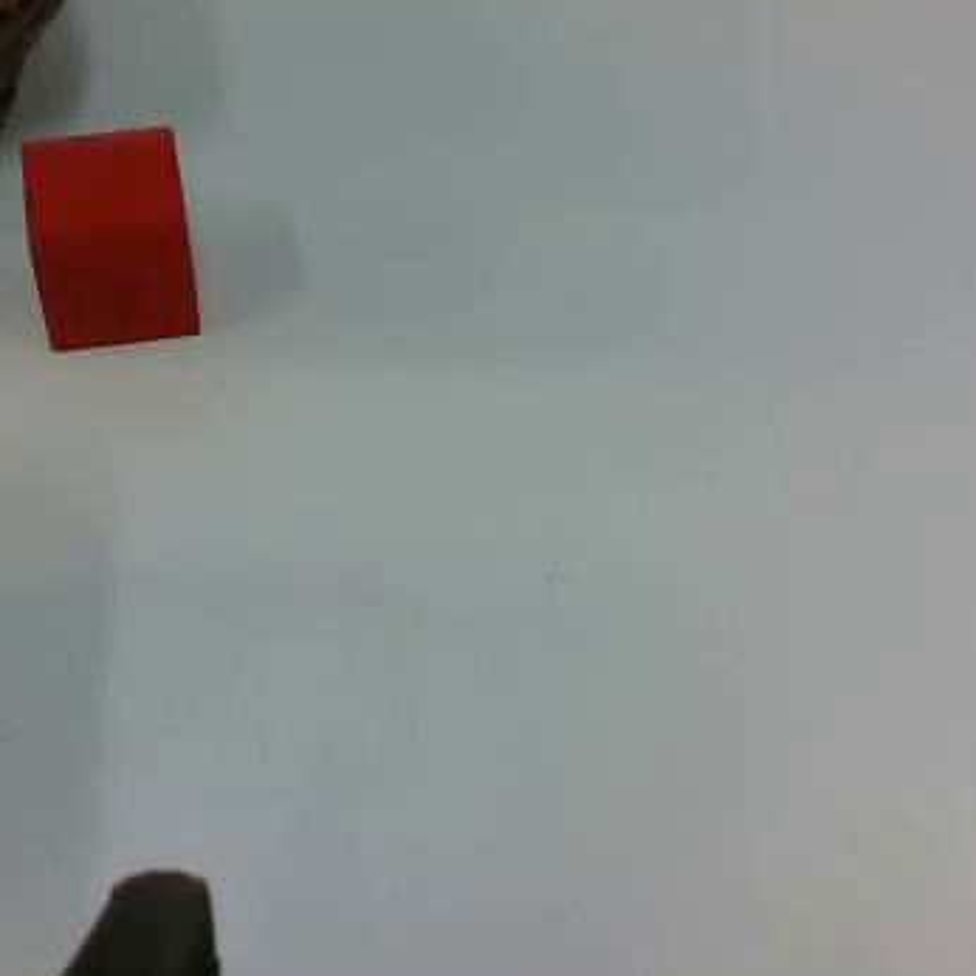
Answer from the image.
Input: Distance of the red cube from the lens?
Output: 52.5 cm
Input: Is the width of the red cube above 2.3 cm? (yes/no)
Output: Yes
